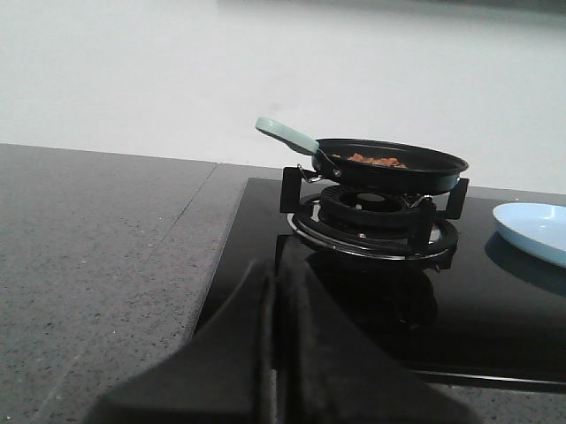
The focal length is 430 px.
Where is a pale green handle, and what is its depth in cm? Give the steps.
Pixel: (285, 134)
Opposite edges: (255, 122), (316, 150)
Size in the image = √((316 − 255)² + (150 − 122)²) = 67 px
Real size ≈ 6.0 cm
Distance = focal length × real size / size in the image = 430 × 6.0 / 67 = 38.5 cm
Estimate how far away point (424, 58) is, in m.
0.685
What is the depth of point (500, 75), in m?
0.693
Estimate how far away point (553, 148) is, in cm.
73.1
